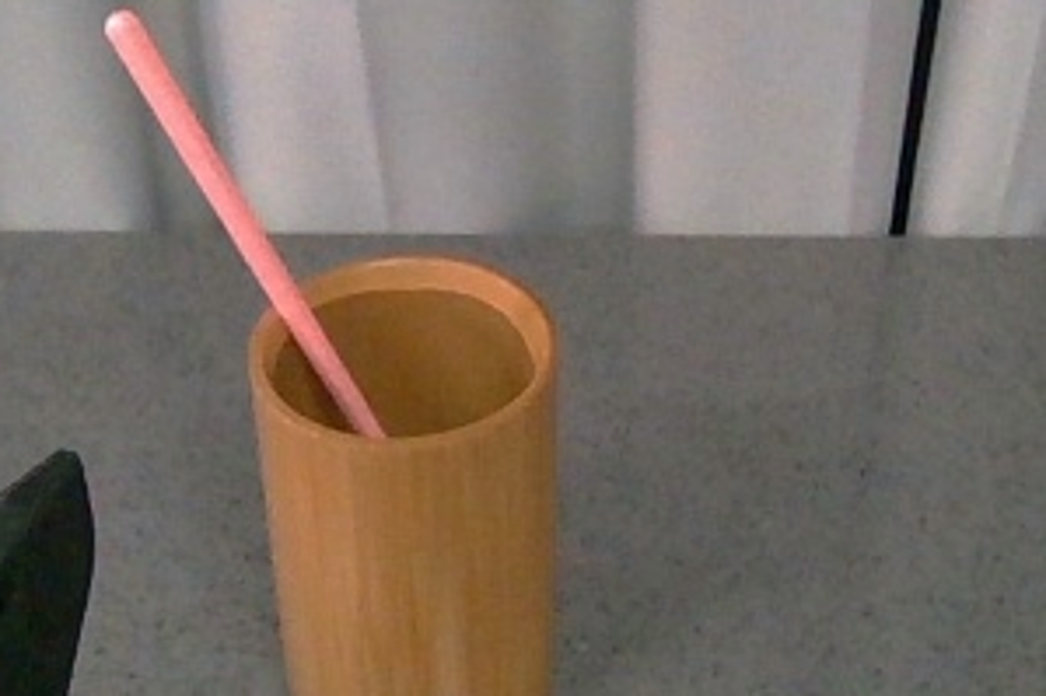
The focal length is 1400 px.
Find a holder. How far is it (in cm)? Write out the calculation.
Location: (411, 515)
Edge pixels: (271, 521), (554, 521)
Size in the image = 554 - 271 = 283 px
Physical size ≈ 7.3 cm
Depth = focal length * physical size / size in the image = 1400 * 7.3 / 283 = 36.1 cm
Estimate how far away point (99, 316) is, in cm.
59.7
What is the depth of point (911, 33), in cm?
60.7
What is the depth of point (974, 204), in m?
0.640
